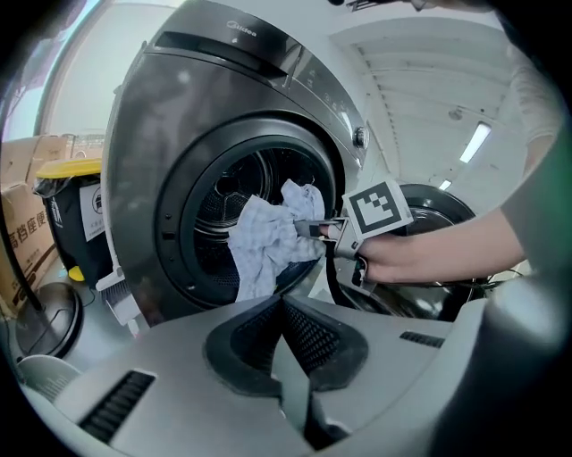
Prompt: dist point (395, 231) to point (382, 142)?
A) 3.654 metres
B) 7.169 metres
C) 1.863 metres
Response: A

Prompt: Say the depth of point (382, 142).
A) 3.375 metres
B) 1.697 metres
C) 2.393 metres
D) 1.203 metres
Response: C

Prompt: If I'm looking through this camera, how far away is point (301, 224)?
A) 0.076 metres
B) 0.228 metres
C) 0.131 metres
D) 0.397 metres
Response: B

